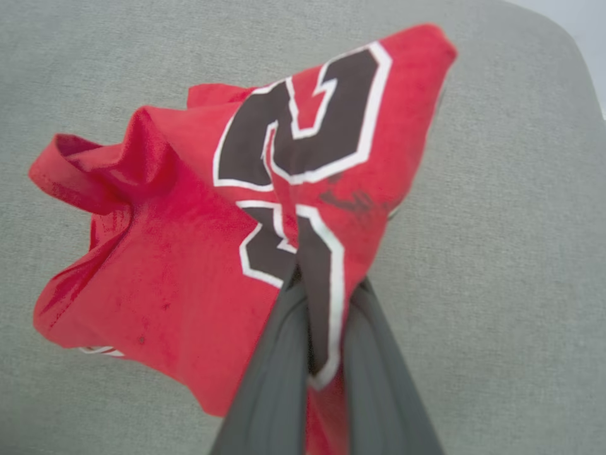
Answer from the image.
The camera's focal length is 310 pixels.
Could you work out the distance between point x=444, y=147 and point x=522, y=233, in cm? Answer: 9.3 cm
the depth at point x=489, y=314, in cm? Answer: 21.5 cm
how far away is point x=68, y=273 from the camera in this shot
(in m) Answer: 0.170 m
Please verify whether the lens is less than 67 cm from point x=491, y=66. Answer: yes
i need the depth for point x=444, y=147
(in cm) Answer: 25.3 cm
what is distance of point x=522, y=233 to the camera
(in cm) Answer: 23.3 cm
